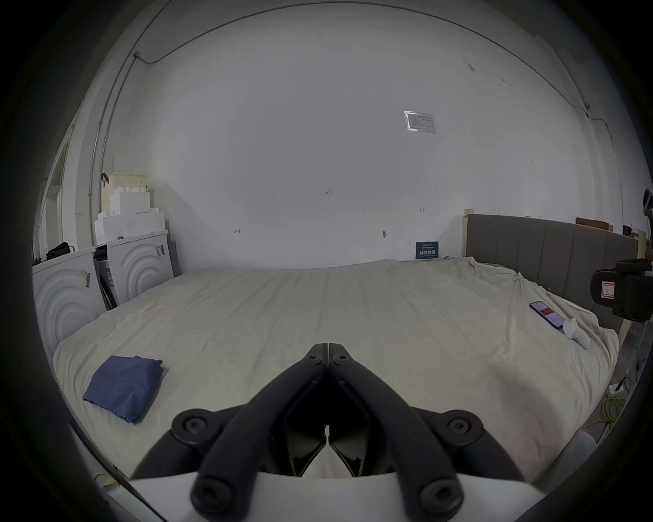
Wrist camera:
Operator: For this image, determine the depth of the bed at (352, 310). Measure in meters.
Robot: Looks like 0.598 m.
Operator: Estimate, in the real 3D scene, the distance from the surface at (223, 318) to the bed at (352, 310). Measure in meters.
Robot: That's roughly 0.426 m.
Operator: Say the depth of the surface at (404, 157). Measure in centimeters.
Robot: Looks like 107.7 cm.
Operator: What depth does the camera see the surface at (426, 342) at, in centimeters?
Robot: Depth: 40.6 cm.
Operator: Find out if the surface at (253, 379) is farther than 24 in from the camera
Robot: No.
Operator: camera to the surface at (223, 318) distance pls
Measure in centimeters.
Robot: The depth is 56.0 cm.
